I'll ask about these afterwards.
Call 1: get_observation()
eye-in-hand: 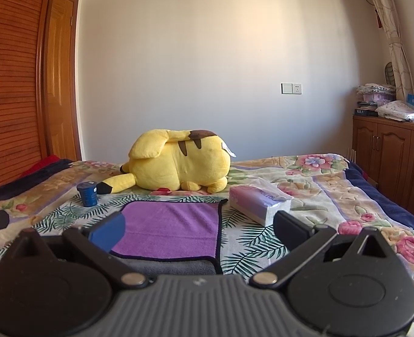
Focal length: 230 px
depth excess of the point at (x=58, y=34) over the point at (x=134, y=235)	908 millimeters
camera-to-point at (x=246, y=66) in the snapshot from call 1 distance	1580 millimeters
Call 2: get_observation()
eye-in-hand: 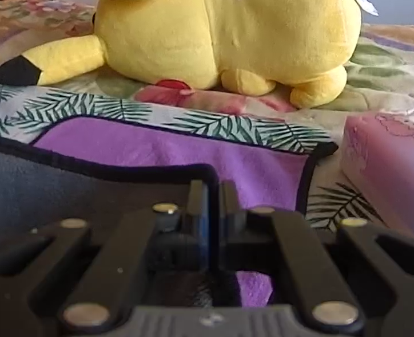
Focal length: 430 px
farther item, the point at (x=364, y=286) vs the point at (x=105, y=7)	The point at (x=105, y=7)
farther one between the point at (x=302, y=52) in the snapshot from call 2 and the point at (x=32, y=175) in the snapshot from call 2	The point at (x=302, y=52) in the snapshot from call 2
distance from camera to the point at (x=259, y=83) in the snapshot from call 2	533 millimeters
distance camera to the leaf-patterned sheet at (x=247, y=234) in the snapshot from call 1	472 millimeters
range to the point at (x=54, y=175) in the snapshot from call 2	173 millimeters
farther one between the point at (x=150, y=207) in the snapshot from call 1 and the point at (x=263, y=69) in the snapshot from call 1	The point at (x=263, y=69) in the snapshot from call 1
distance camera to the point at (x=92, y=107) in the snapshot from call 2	482 millimeters
